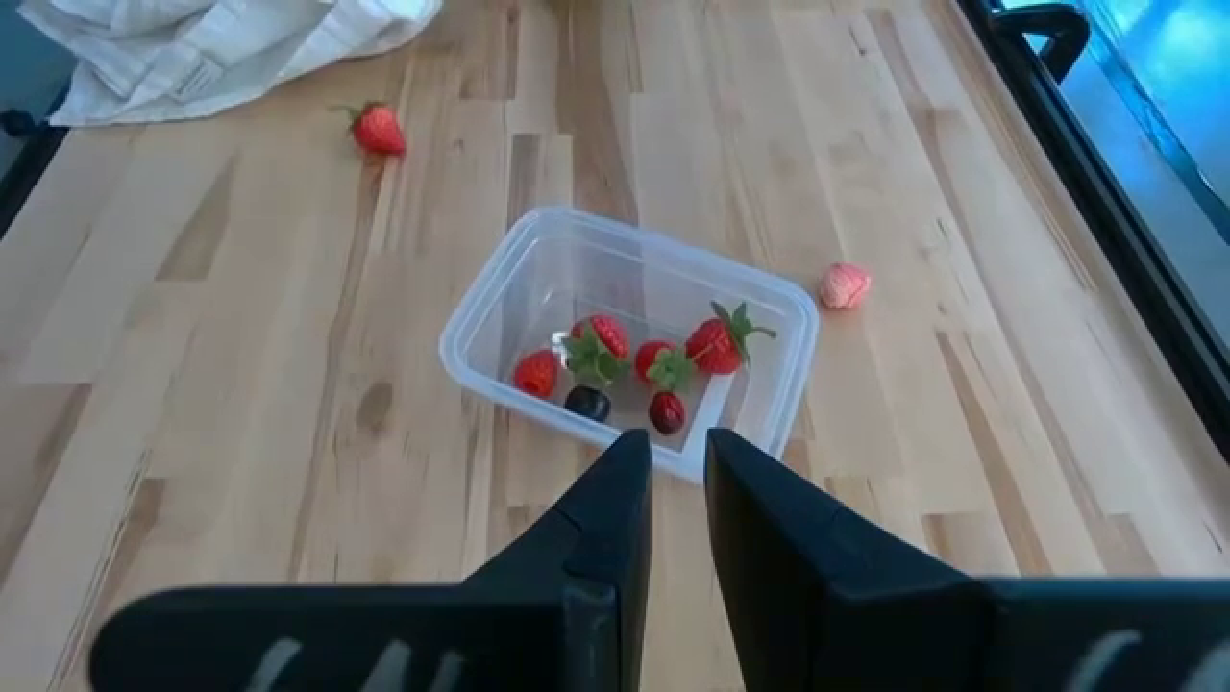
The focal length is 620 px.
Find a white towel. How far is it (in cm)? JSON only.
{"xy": [181, 56], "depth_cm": 43.1}
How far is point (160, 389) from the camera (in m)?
0.336
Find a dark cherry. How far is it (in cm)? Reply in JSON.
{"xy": [587, 402], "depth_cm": 33.1}
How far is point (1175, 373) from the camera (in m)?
0.373
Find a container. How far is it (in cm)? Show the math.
Pixel: (579, 266)
Opposite edges: (593, 443), (671, 238)
Size in pixels = sqrt((671 - 593)^2 + (443 - 238)^2) = 219 px
True size ≈ 12.3 cm
Distance = focal length * true size / size in pixels = 620 * 12.3 / 219 = 34.8 cm
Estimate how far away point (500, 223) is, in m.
0.410
